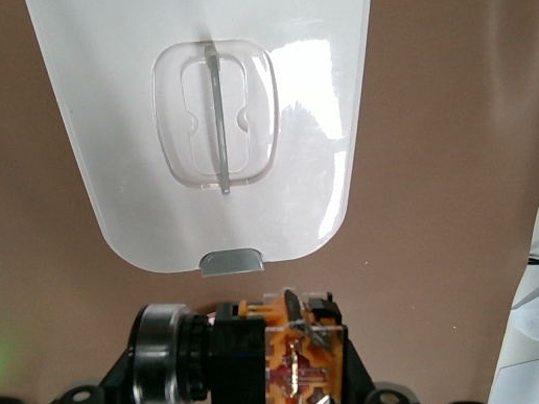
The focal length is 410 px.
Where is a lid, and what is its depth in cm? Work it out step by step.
Pixel: (206, 76)
Edge pixels: (63, 116), (357, 116)
Apparent span = 357 - 63 = 294 px
Physical span ~ 23.7 cm
Depth = focal length * physical span / apparent span = 410 * 23.7 / 294 = 33.1 cm
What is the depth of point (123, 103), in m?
0.309
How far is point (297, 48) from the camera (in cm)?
30.2
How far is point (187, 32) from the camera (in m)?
0.285
